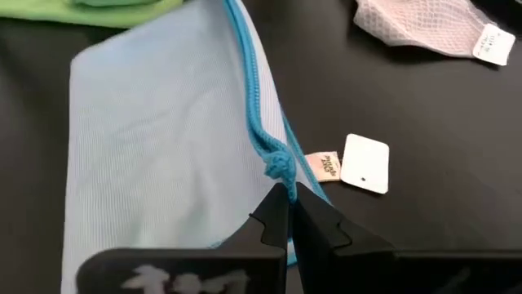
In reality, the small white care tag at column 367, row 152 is 1.4 inches wide.
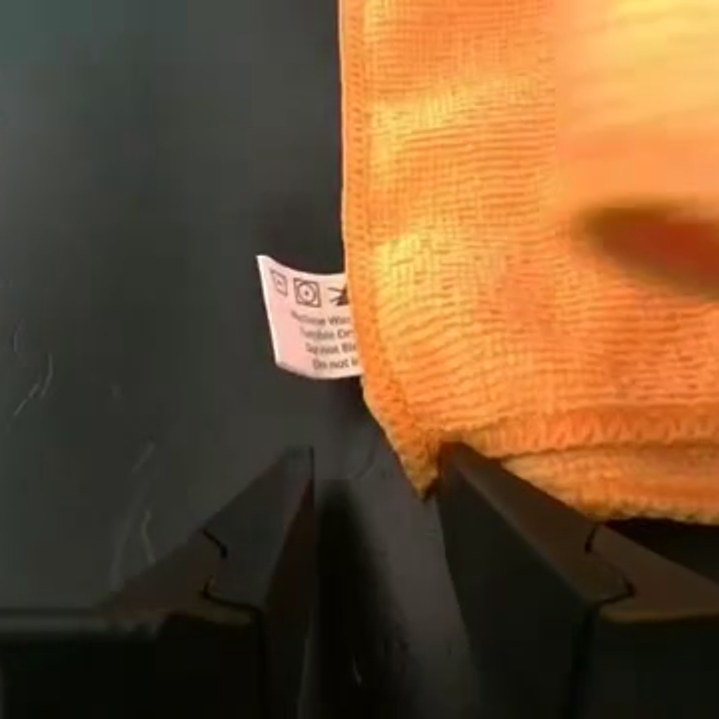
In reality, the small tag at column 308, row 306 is 0.6 inches wide.
